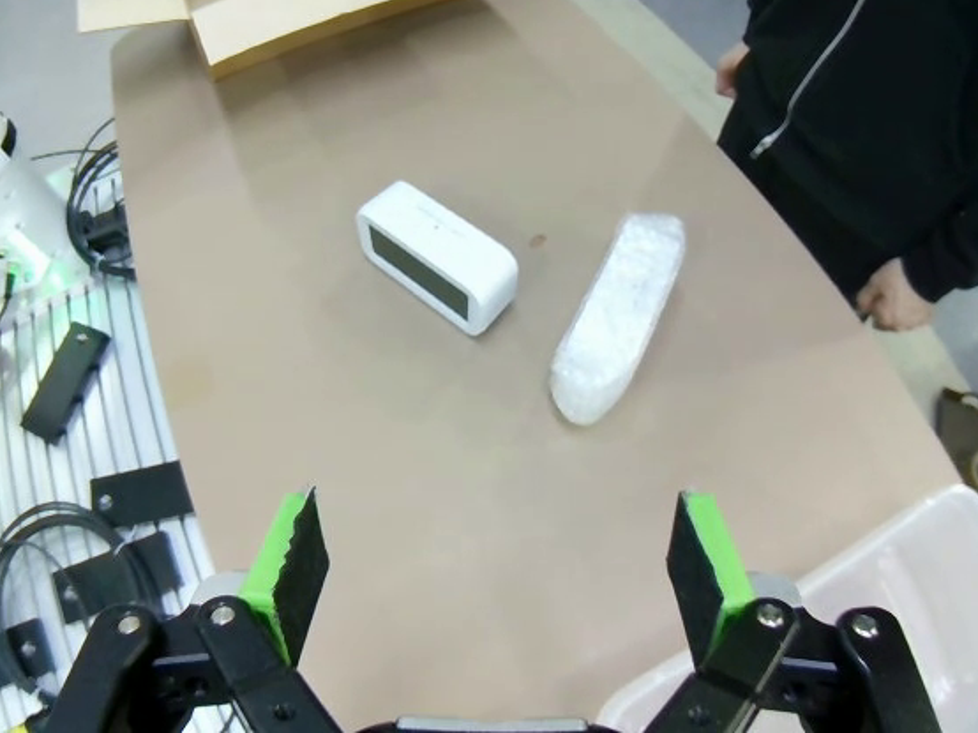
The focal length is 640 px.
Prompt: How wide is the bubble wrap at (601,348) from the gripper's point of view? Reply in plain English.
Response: The width of the bubble wrap at (601,348) is 5.3 centimeters.

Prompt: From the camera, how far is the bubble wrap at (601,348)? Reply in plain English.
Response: Seen from the camera, the bubble wrap at (601,348) lies at a depth of 43.1 centimeters.

